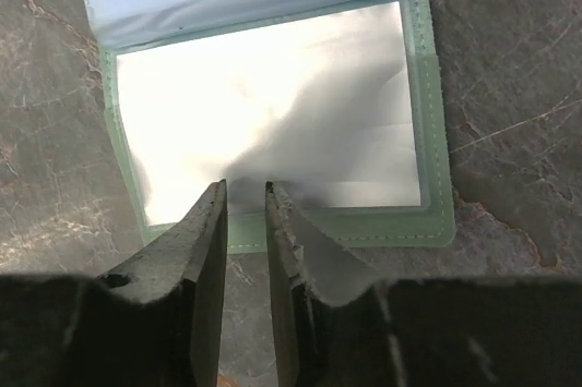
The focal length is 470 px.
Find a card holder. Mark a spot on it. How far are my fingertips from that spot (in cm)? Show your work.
Where the fingertips would meet: at (245, 191), depth ≈ 15.0 cm
Card holder: at (264, 10), depth ≈ 14.0 cm
Forward = object depth - fingertip depth = 14.0 - 15.0 = -1.0 cm
Right of the fingertips ≈ 0.6 cm
Down from the fingertips ≈ -5.4 cm
Total distance = √(forward² + right² + down²) = √((-1.0)² + 0.6² + (-5.4)²) = 5.5 cm
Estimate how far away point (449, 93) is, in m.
0.136
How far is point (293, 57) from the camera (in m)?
0.142
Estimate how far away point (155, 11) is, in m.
0.146
